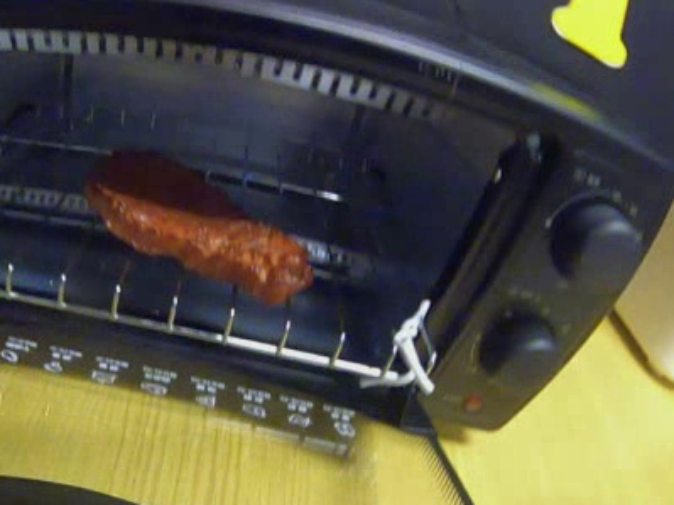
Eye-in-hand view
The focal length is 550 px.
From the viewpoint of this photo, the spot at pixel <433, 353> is 242 millimeters away.
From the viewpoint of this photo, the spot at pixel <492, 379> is 240 millimeters away.
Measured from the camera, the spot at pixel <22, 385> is 212 millimeters away.
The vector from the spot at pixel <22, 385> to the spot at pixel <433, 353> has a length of 187 millimeters.
